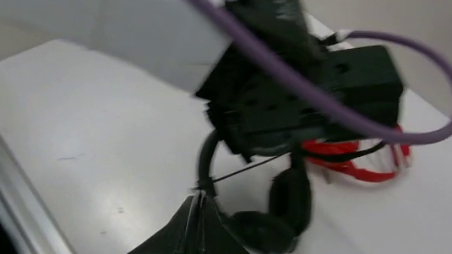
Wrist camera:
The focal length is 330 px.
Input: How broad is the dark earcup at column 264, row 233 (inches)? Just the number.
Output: 2.0
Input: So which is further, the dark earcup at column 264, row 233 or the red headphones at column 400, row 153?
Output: red headphones
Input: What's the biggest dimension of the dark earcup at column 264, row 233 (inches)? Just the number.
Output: 3.6
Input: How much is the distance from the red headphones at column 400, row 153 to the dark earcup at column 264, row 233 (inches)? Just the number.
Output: 12.4
